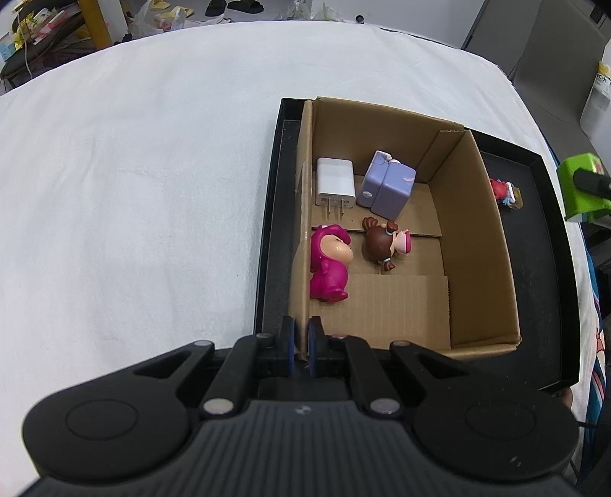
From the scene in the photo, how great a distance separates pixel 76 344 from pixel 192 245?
0.606 feet

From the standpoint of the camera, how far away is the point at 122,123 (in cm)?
34.5

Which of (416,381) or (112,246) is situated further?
(112,246)

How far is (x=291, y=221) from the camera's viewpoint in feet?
0.96

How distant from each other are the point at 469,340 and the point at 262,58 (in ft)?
1.64

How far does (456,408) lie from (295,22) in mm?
665

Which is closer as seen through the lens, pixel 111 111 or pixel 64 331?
pixel 64 331

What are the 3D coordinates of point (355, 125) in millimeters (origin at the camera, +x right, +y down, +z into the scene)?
(52, -117, 243)

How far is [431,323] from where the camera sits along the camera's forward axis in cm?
24.6

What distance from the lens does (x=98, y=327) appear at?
0.24m

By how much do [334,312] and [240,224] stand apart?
133 millimetres

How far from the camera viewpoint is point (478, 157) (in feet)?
0.70

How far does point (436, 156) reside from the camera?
0.26 m

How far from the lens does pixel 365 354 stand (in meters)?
0.09

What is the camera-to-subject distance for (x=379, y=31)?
0.47 m

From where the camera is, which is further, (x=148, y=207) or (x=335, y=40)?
(x=335, y=40)

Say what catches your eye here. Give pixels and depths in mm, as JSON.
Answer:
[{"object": "white charger", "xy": [335, 183], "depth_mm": 274}, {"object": "lilac block", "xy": [388, 184], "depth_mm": 247}, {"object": "black tray", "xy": [542, 275], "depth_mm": 280}, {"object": "cardboard box", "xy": [477, 245], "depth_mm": 217}, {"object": "brown-haired doll", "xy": [384, 245], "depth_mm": 247}]

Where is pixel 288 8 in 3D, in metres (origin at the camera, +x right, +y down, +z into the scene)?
(-0.077, -1.676, 1.426)
